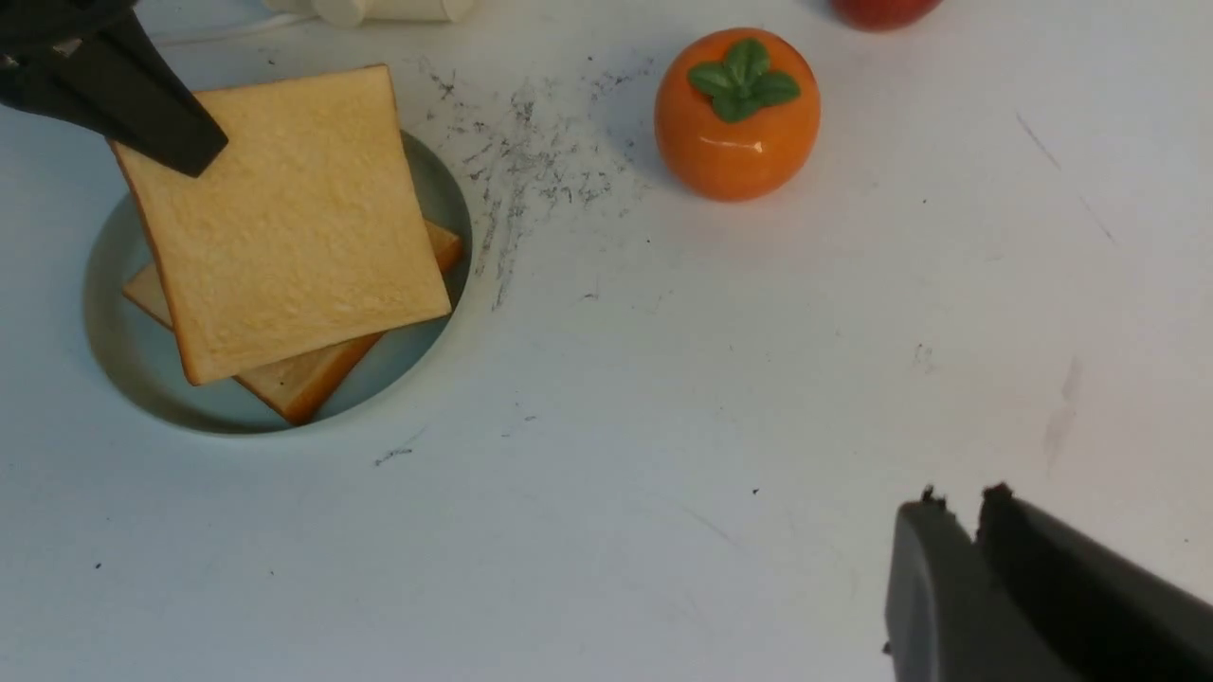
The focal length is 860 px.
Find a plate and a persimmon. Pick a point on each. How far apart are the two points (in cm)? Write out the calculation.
Plate: pixel (216, 408), depth ≈ 40.5 cm
Persimmon: pixel (739, 96), depth ≈ 41.4 cm
Gap across the image ≈ 28.8 cm
Depth gap = 41.4 - 40.5 = 0.9 cm
Total distance = sqrt(gap across the image^2 + depth gap^2) = sqrt(28.8^2 + 0.9^2) = 28.8 cm
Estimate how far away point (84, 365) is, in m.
0.420
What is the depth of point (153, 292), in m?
0.416
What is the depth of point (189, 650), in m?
0.358
